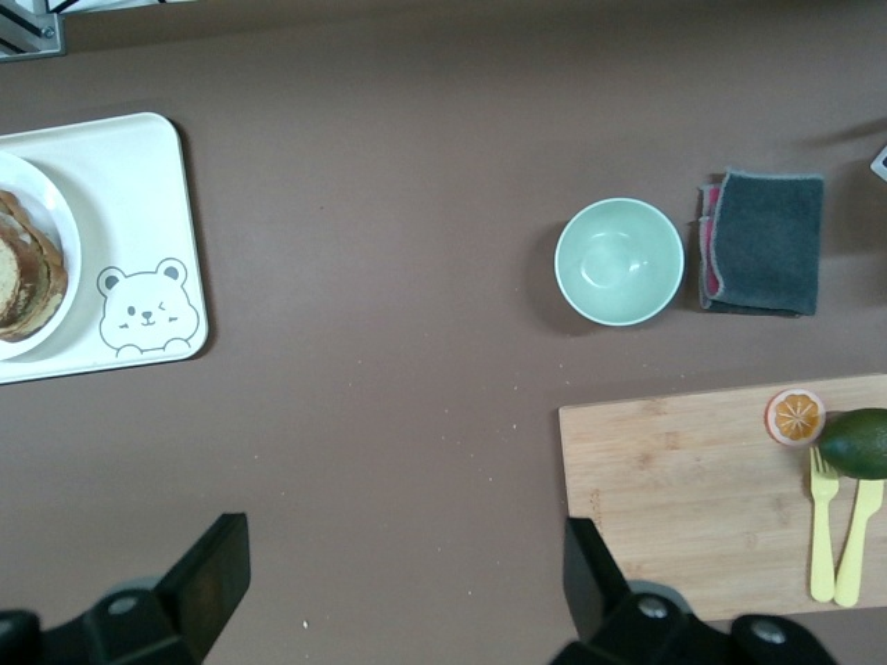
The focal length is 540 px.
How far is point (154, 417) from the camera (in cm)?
59.9
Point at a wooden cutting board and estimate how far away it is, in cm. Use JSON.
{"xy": [697, 502], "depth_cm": 55.0}
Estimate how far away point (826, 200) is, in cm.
54.0
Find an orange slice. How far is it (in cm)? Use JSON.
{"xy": [796, 412], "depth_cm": 53.6}
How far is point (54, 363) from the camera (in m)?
0.601
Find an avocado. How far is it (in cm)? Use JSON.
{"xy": [851, 442], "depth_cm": 48.9}
